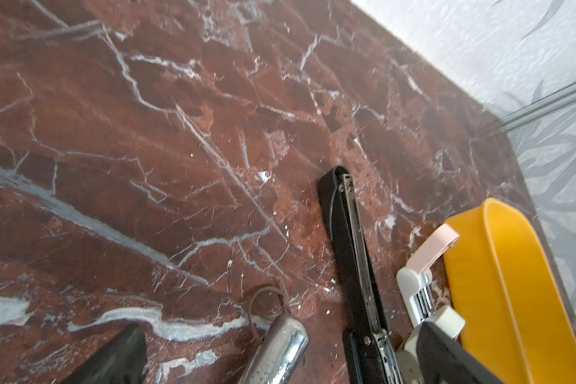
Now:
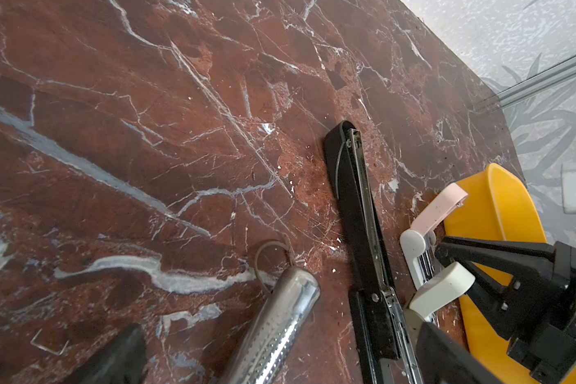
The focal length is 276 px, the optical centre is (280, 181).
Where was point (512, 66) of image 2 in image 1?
[515, 92]
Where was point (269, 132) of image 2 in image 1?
[266, 179]
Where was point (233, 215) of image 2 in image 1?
[229, 263]
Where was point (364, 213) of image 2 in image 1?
[356, 256]
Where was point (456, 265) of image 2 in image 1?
[447, 309]
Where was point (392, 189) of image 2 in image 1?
[389, 226]
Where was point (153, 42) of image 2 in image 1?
[160, 107]
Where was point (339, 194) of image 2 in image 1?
[333, 236]
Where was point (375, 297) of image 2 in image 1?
[367, 340]
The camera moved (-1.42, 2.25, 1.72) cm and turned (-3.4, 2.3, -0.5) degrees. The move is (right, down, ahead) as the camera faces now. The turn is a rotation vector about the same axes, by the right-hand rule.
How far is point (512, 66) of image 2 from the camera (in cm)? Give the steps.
Match in image 1: (515, 92)
Lens distortion: small, but non-square pixels can throw off triangulation
Depth ≈ 69.7 cm
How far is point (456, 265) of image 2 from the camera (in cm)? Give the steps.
Match in image 1: (447, 309)
Lens distortion: small, but non-square pixels can throw off triangulation
Depth ≈ 21.5 cm
